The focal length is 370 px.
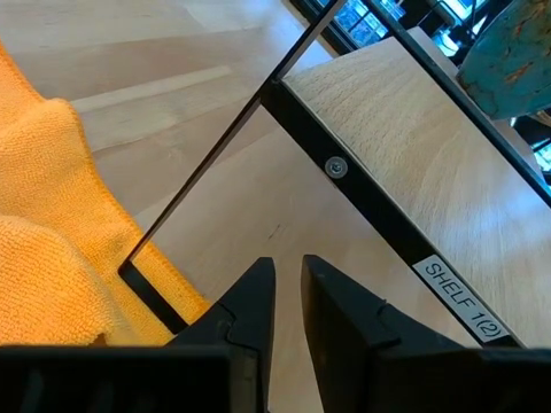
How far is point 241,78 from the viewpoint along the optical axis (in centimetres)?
43.7

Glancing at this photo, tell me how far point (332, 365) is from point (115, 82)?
0.30m

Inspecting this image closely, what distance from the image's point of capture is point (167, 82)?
34.0 centimetres

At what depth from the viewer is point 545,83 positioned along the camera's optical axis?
1.176ft

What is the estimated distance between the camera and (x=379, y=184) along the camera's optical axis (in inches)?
5.06

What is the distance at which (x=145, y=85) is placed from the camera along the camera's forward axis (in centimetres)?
31.8

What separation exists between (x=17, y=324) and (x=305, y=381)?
18.5 centimetres

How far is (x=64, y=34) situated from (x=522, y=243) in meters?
0.35

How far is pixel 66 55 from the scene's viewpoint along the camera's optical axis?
0.906 feet

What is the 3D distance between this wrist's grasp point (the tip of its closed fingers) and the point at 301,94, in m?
0.06

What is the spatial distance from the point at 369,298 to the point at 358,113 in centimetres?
9.5

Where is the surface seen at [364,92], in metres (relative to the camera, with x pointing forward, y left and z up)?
(0.172, -0.040, 0.052)

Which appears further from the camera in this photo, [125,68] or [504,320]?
[125,68]

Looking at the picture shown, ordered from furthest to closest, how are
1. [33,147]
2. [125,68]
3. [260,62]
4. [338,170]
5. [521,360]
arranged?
[260,62], [125,68], [33,147], [338,170], [521,360]

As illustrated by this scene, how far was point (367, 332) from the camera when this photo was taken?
6.4 cm

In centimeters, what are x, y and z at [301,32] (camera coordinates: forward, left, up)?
(66.7, -4.5, 31.0)

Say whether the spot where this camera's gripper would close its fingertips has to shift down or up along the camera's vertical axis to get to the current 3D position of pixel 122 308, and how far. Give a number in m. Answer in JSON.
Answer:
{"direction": "down", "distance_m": 0.036}

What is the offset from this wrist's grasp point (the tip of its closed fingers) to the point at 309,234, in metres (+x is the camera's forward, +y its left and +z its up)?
(0.246, -0.030, -0.007)

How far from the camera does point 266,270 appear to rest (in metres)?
0.09

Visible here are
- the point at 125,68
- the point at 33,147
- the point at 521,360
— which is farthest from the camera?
the point at 125,68

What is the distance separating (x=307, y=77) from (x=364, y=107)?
0.03 meters

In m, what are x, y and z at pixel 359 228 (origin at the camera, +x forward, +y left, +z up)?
(0.424, -0.093, -0.025)

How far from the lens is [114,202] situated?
0.23m

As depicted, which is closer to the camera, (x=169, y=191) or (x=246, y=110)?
(x=246, y=110)

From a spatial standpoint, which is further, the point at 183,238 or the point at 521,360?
the point at 183,238

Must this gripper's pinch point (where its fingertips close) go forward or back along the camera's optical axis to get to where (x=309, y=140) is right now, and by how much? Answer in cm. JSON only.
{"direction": "forward", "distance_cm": 1.9}

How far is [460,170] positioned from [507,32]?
241 millimetres
